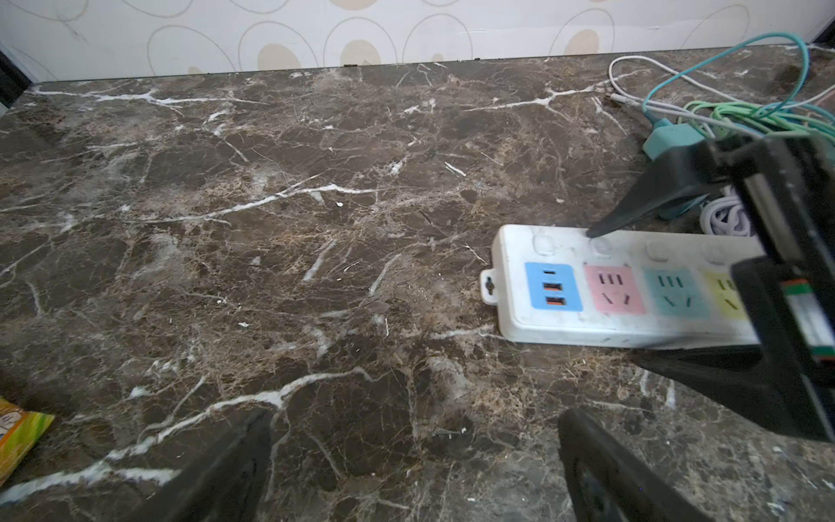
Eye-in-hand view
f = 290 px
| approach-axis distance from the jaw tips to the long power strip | 4.3 in |
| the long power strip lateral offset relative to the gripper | 5.8 in to the right |
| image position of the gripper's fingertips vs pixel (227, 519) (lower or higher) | higher |
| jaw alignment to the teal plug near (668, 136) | 10.1 in to the right; 2.4 in up |
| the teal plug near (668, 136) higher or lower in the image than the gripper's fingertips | higher |
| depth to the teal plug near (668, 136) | 11.3 in |
